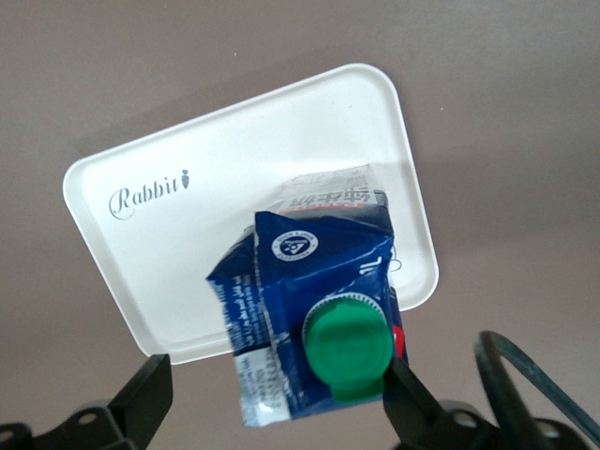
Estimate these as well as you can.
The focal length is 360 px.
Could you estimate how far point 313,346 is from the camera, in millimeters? It's roughly 123 mm from the lens.
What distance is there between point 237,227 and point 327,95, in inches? approx 5.5 in
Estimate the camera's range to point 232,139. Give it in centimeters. About 30.9 cm.
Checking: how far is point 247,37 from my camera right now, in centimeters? Maybe 28.9 cm.
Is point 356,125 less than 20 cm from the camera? No
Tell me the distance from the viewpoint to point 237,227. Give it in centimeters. Roughly 33.1 cm.
